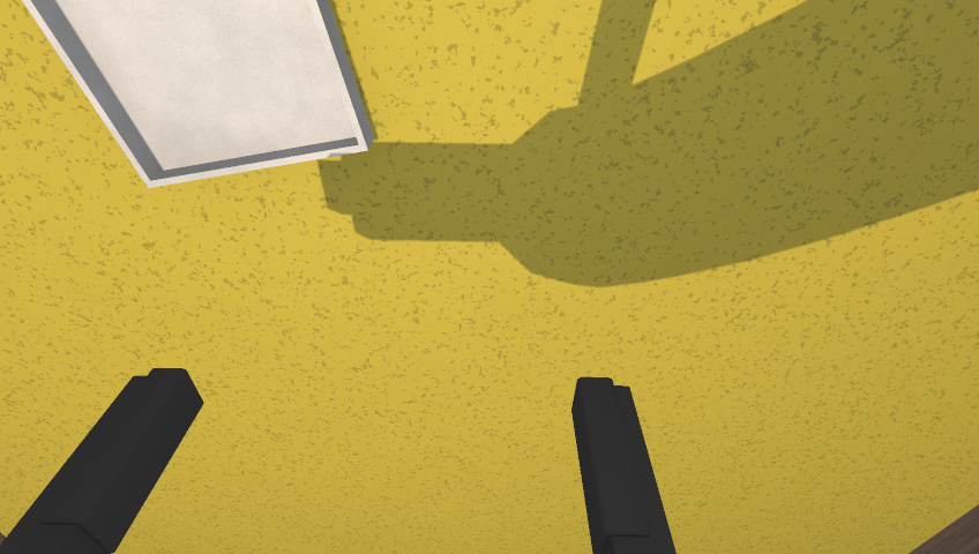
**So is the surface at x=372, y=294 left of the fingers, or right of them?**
Left.

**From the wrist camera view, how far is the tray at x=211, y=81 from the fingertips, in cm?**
15.5 cm.

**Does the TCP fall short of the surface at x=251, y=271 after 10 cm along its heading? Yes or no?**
Yes.

